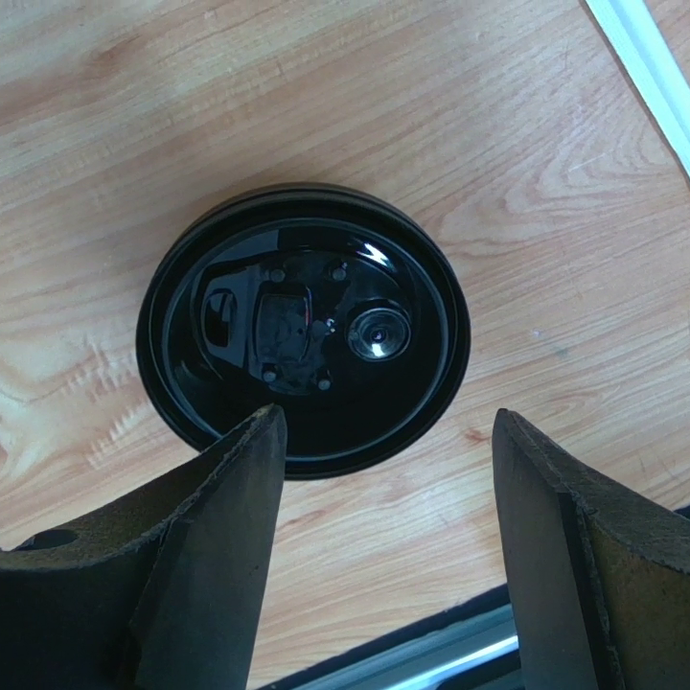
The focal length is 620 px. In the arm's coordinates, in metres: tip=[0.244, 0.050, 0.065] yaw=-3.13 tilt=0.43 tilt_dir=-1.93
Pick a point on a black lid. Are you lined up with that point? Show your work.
Black lid: at (305, 328)
Spot straight below the gripper: (368, 350)
Offset right in the image: about -0.018 m
Offset up in the image: about 0.008 m
Image right, in the arm's axes = (cos(yaw), sin(yaw)) = (cos(-3.13), sin(-3.13)) = (-1.000, -0.012)
Image up, in the arm's axes = (-sin(yaw), cos(yaw)) = (0.012, -1.000)
Move = offset right * image right + offset up * image up = -0.018 * (-1.000, -0.012) + 0.008 * (0.012, -1.000) = (0.018, -0.008) m
New position = tip + move = (0.244, 0.050) + (0.018, -0.008) = (0.262, 0.042) m
Length of the move = sqrt(0.018^2 + (-0.008)^2) = 0.01970 m
Lined up (within 0.02 m)? 0.01970 < 0.02, so yes
